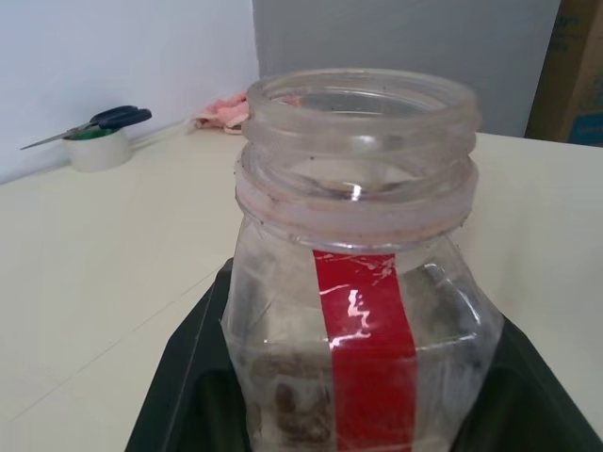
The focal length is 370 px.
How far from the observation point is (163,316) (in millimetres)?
280

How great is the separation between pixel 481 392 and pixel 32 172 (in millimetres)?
649

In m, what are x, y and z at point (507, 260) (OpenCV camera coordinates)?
(0.175, 0.025, 0.311)

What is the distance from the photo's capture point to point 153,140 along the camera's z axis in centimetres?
64.1

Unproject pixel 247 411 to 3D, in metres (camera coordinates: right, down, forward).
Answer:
(-0.009, 0.031, 0.064)

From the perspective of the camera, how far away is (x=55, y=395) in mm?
226

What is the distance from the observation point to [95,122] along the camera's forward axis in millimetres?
560

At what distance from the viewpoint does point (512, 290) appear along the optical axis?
0.280m

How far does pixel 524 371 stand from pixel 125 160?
0.600 meters

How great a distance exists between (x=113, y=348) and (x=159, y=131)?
1.686ft

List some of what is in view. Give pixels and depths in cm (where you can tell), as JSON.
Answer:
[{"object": "red label strip", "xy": [363, 330]}, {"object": "pink cloth", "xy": [220, 114], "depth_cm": 66.0}]

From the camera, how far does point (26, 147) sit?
19.94 inches

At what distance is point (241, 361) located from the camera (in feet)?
0.205

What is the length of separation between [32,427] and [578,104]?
128.5cm

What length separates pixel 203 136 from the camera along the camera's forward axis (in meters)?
0.653
